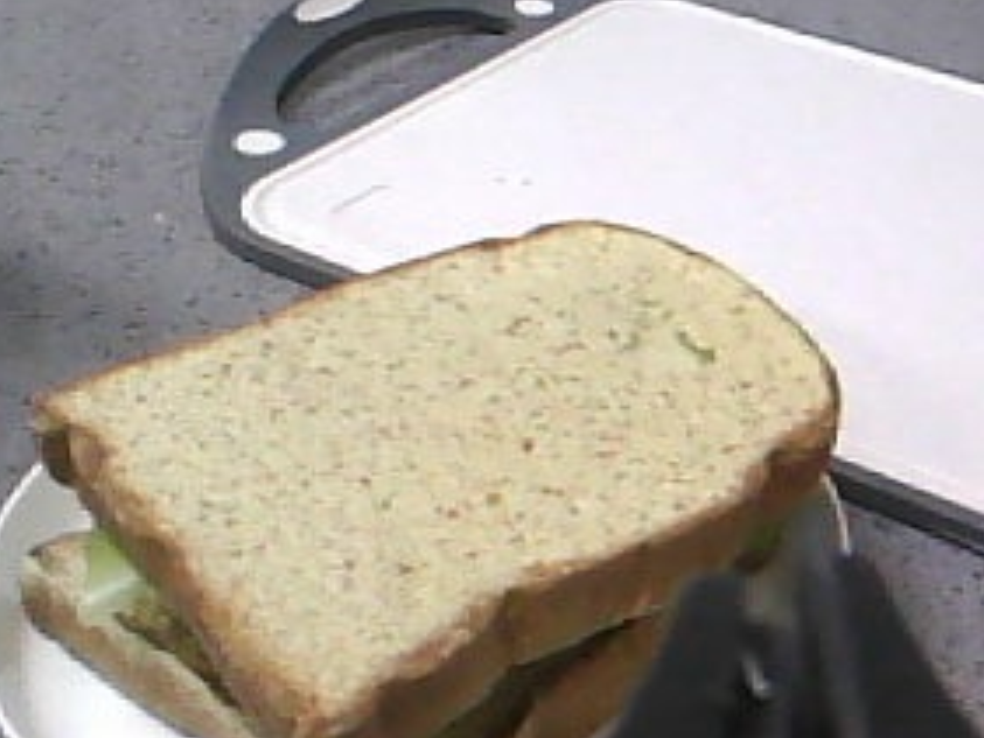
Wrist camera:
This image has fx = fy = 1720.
For my lab report, what is the width of the thick bread slice at (393, 487)? (in cm) Reply in plain English. The width across the thick bread slice at (393, 487) works out to 13.9 centimeters.
What's the depth of the thick bread slice at (393, 487) in this frame? (in cm) Reply in plain English. In camera coordinates, the thick bread slice at (393, 487) has a depth of 32.8 centimeters.
